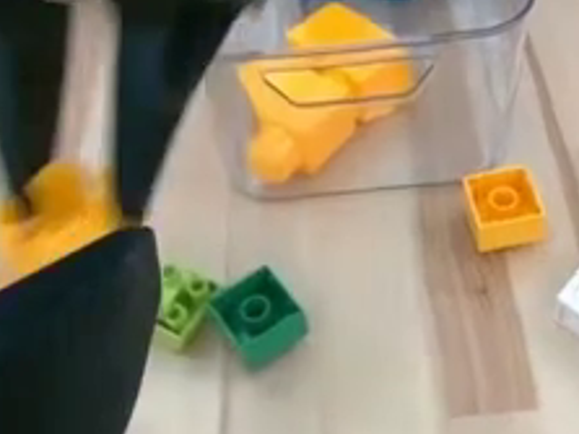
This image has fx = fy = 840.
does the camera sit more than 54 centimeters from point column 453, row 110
no
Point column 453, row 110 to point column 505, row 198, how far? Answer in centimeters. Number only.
5.1
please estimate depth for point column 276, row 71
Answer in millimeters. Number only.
381
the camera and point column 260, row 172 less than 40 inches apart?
yes
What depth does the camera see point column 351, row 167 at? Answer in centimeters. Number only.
44.0
